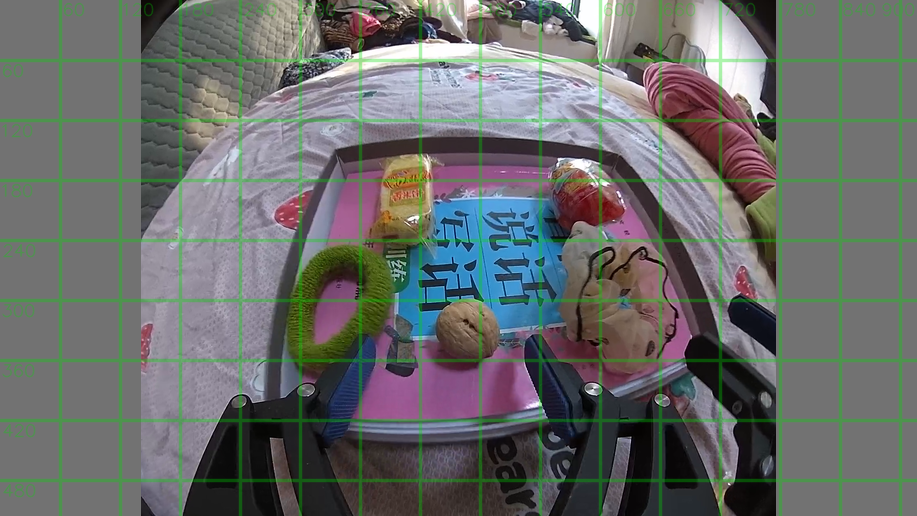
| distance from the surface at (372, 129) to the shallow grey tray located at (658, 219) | 33.1 cm |
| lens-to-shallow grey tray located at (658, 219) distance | 18.8 cm |
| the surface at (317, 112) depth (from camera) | 32.8 cm |
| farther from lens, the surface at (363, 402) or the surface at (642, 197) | the surface at (642, 197) |
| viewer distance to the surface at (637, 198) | 21.3 cm |
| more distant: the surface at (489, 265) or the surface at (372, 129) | the surface at (372, 129) |
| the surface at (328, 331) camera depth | 14.0 cm |
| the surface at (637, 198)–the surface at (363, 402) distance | 29.5 cm |
